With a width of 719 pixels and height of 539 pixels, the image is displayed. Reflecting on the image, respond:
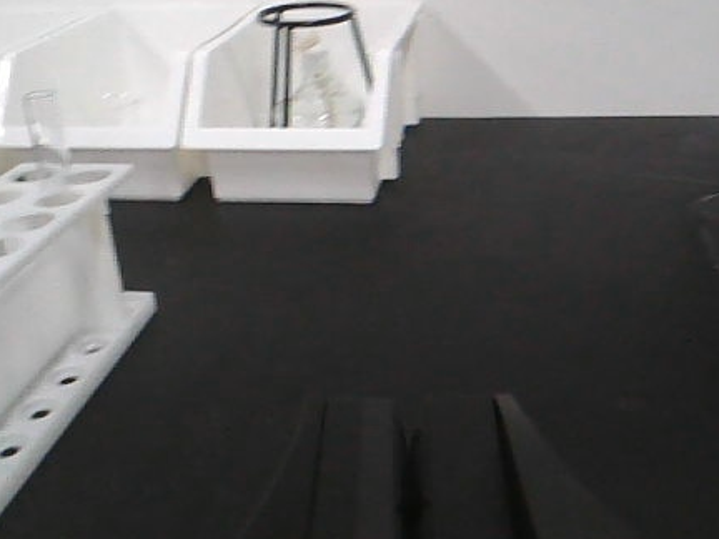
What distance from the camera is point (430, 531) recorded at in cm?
8.9

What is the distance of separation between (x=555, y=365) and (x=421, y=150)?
0.344 metres

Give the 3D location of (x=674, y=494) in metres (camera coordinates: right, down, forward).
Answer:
(0.135, 0.096, 0.350)

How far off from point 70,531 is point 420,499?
31.0 centimetres

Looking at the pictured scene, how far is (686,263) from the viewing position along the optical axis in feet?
1.725

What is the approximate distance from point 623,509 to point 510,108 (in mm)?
530

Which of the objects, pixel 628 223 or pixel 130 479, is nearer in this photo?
pixel 130 479

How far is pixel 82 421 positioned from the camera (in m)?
0.426

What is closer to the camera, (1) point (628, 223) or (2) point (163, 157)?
(1) point (628, 223)

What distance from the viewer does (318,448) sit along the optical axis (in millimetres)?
102

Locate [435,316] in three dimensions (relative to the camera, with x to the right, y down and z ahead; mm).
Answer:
(46, 29, 491)

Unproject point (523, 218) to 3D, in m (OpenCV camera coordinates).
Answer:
(0.121, -0.037, 0.600)

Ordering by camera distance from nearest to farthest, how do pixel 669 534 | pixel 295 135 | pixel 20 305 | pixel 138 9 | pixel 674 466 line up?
pixel 669 534 < pixel 674 466 < pixel 20 305 < pixel 295 135 < pixel 138 9

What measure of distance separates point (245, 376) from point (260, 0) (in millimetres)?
475

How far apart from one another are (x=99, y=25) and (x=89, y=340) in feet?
1.439

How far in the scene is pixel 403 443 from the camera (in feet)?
0.340

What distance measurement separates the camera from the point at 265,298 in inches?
20.69

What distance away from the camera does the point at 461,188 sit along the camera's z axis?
0.656 m

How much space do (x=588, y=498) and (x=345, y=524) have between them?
0.087ft

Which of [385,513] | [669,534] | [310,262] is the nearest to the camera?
[385,513]

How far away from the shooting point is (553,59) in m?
0.775

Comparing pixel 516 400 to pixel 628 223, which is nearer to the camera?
pixel 516 400

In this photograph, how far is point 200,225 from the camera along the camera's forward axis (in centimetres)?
63.0
